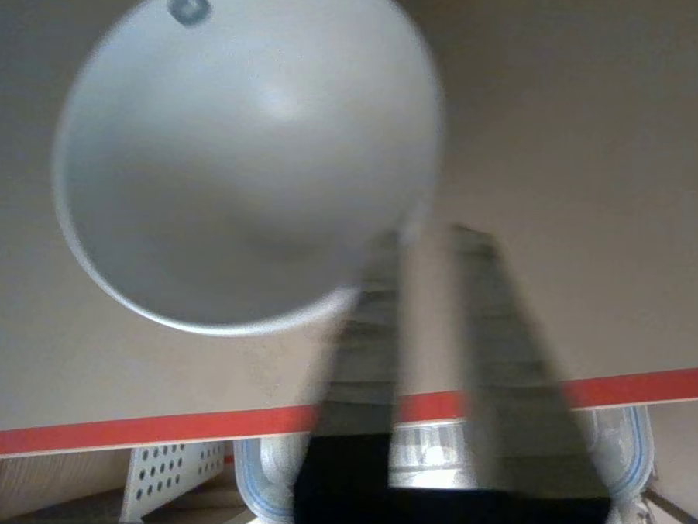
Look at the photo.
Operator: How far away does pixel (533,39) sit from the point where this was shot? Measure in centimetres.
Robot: 19.4 cm
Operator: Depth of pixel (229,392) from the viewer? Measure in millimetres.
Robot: 193 mm
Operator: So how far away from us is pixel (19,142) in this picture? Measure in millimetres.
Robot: 242 mm
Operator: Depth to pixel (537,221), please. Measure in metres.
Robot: 0.179 m
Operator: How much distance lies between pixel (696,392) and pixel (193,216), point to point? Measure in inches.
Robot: 7.0 in
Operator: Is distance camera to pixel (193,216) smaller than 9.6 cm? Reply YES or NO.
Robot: NO
